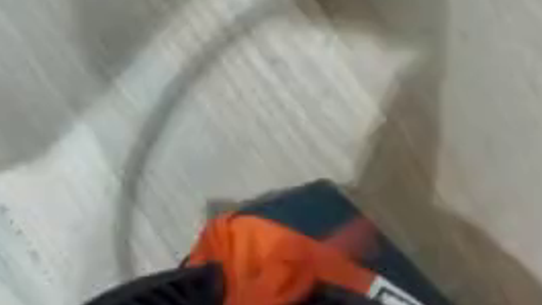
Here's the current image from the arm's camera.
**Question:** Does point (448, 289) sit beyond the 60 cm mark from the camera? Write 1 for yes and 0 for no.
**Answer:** 0

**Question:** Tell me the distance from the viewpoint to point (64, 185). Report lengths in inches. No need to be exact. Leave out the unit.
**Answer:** 11

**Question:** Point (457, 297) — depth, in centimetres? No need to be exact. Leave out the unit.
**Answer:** 25

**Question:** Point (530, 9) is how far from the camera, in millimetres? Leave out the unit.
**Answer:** 231

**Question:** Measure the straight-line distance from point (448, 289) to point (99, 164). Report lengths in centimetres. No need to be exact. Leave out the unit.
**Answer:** 13

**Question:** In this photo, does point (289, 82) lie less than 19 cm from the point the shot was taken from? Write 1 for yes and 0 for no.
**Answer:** 0

